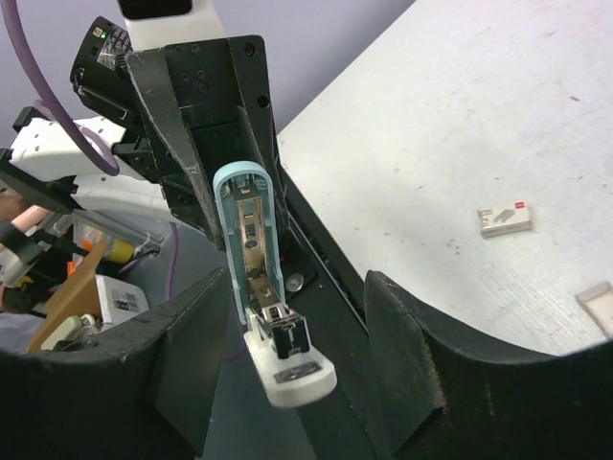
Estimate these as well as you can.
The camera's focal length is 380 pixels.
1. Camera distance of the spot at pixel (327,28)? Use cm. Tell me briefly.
The spot at pixel (327,28) sits about 74.0 cm away.
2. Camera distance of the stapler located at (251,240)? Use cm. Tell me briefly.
It's about 19.9 cm away.
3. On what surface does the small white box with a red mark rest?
A white tabletop.
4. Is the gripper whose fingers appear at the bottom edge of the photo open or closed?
The gripper is open.
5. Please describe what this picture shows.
The picture shows a light blue and white stapler opened out in front of a black robotic mechanism, with a white tabletop to the right and assorted clutter in the background on the left.
